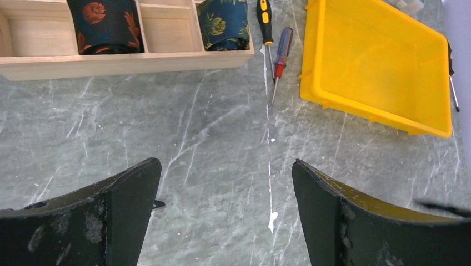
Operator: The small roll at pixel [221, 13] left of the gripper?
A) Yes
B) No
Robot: A)
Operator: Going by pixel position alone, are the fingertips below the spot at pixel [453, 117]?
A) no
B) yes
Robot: B)
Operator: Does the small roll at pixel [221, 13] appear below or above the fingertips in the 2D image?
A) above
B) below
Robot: A)
